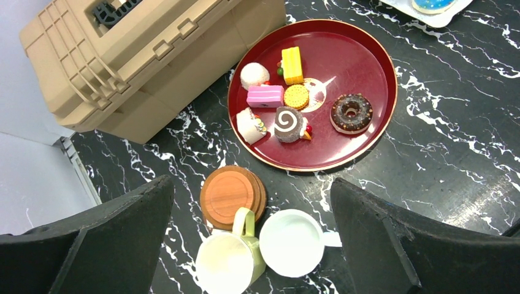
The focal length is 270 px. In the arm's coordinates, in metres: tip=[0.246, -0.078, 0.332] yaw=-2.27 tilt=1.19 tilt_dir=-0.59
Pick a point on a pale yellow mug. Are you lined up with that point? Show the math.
Pale yellow mug: pixel (230, 263)
Where the gripper would land, going straight down: (297, 210)
Error right in the picture: about -0.091 m
Error up in the picture: about -0.069 m
Picture right, in the arm's axes = (cos(yaw), sin(yaw)) = (cos(-2.27), sin(-2.27)) = (-0.644, -0.765)
Picture up, in the arm's axes = (-sin(yaw), cos(yaw)) = (0.765, -0.644)
Move = error right * picture right + error up * picture up = -0.091 * (-0.644, -0.765) + (-0.069) * (0.765, -0.644) = (0.006, 0.114) m
New position = tip + move = (0.246, -0.078) + (0.006, 0.114) = (0.252, 0.036) m
Distance to move = sqrt(0.006^2 + 0.114^2) = 0.114 m
Lined up (within 0.02 m)? 0.114 >= 0.02, so no
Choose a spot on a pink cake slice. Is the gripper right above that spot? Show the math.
Pink cake slice: pixel (264, 95)
Where the gripper would land, going straight down: (297, 210)
Error right in the picture: about -0.058 m
Error up in the picture: about 0.214 m
Picture right, in the arm's axes = (cos(yaw), sin(yaw)) = (cos(-2.27), sin(-2.27)) = (-0.644, -0.765)
Picture up, in the arm's axes = (-sin(yaw), cos(yaw)) = (0.765, -0.644)
Move = error right * picture right + error up * picture up = -0.058 * (-0.644, -0.765) + 0.214 * (0.765, -0.644) = (0.201, -0.093) m
New position = tip + move = (0.246, -0.078) + (0.201, -0.093) = (0.447, -0.171) m
Distance to move = sqrt(0.201^2 + (-0.093)^2) = 0.221 m
Lined up (within 0.02 m)? 0.221 >= 0.02, so no
